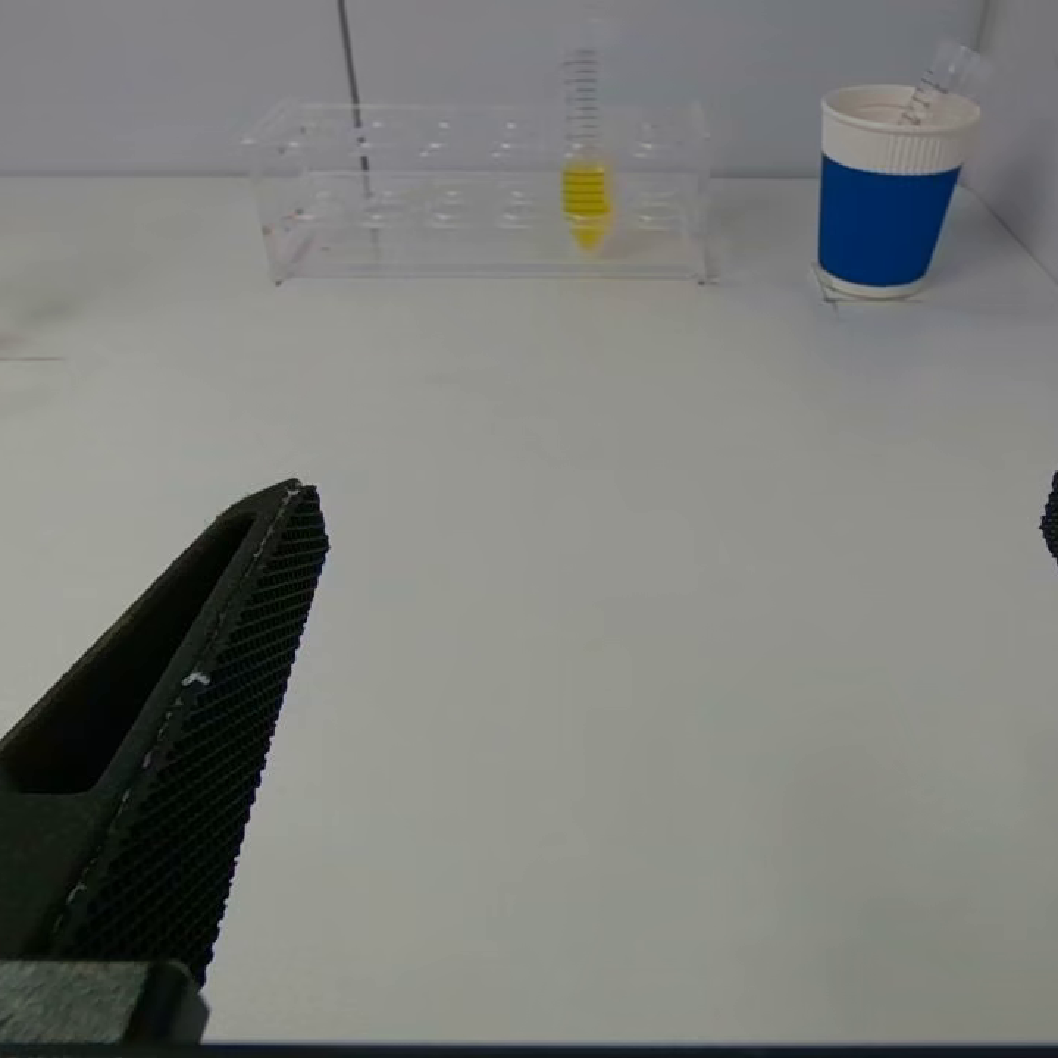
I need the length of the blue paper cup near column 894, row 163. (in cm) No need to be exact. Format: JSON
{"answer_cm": 11}
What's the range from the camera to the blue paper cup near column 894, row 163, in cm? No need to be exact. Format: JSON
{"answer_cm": 45}
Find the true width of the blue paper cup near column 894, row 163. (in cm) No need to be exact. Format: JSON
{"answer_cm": 6}
